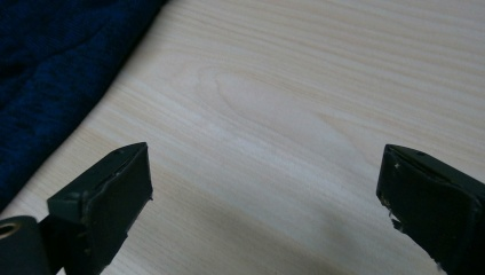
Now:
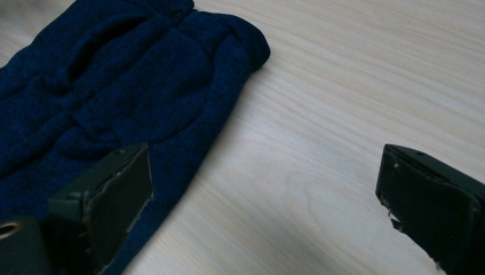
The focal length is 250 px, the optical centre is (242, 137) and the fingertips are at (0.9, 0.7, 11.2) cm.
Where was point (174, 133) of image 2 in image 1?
[85, 38]
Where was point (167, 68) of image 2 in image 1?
out of view
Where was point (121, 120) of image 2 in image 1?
[32, 37]
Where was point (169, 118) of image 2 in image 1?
[80, 27]
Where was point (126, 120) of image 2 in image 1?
[37, 36]
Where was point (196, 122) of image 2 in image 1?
[105, 25]
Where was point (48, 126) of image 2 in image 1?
out of view
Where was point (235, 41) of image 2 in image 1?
out of view
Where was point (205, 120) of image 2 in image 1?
[113, 23]
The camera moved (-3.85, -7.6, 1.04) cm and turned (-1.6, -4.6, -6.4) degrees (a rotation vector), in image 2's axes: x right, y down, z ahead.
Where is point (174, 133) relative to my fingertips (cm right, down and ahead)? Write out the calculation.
Same point in image 1: (85, 38)
Lens distortion: small
With the camera's turn undone = (85, 38) rotated by (1.6, 4.6, 6.4) degrees = (122, 19)
Parallax in y = 19 - 133 = -114 px
Pixels from centre = 19 - 137 = -118 px
Depth = (focal length · move down - pixels from centre · move ahead) / parallax = (250 · (-7.6) - (-118) · 1.04) / (-114) = (-1900 - (-122.72)) / (-114) = -1777.28 / (-114) = 15.6 cm
Right of the camera = (x - centre x) · depth / focal length = (174 - 242) · 15.6 / 250 = -4.2 cm
Down from the camera = (y - centre y) · depth / focal length = (133 - 137) · 15.6 / 250 = -0.2 cm
Offset = (right, down, depth) - fingertips = (-4.2, -0.2, 15.6) - (0.9, 0.7, 11.2) = (-5.1, -0.9, 4.4) cm
Between the fingers? no
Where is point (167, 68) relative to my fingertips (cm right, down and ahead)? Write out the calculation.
Same point in image 1: out of view, so can't triangulate
Depth by eye ≈ 17.1 cm
Right of the camera = (x - centre x) · depth / focal length = (167 - 242) · 17.1 / 250 = -5.1 cm
Down from the camera = (y - centre y) · depth / focal length = (68 - 137) · 17.1 / 250 = -4.7 cm
Offset = (right, down, depth) - fingertips = (-5.1, -4.7, 17.1) - (0.9, 0.7, 11.2) = (-6.0, -5.4, 5.9) cm
Between the fingers? no
